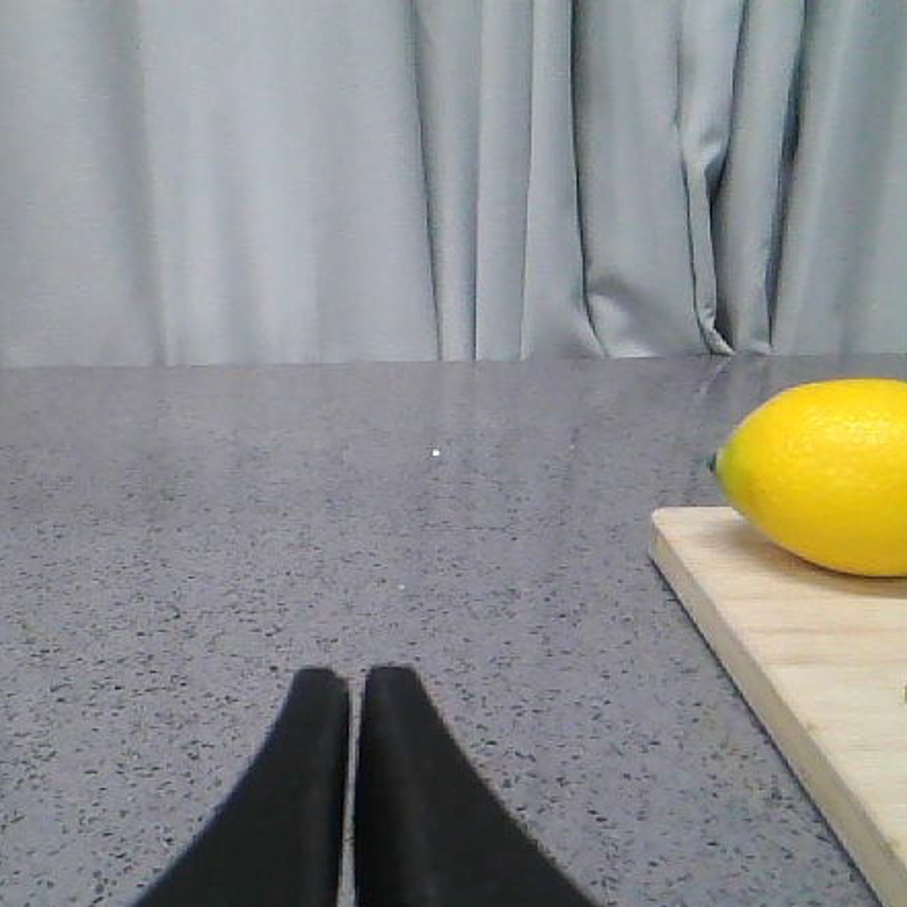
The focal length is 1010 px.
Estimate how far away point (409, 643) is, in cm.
34.0
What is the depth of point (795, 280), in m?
0.703
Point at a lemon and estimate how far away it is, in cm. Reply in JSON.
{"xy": [873, 477], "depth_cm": 31.0}
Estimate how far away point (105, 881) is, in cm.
23.8
